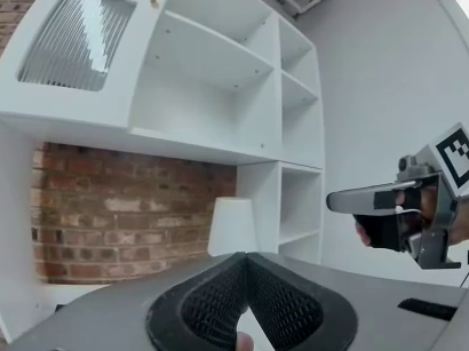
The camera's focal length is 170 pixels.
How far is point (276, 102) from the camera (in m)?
0.544
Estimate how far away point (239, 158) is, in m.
0.523
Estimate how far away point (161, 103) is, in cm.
55.0
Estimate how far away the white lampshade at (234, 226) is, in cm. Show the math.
Actual size ~ 12.7 cm
Edge pixels: (212, 226), (254, 226)
Size in the image = 254 - 212 = 42 px
Distance from the camera = focal length * actual size / size in the image = 170 * 12.7 / 42 = 51.4 cm
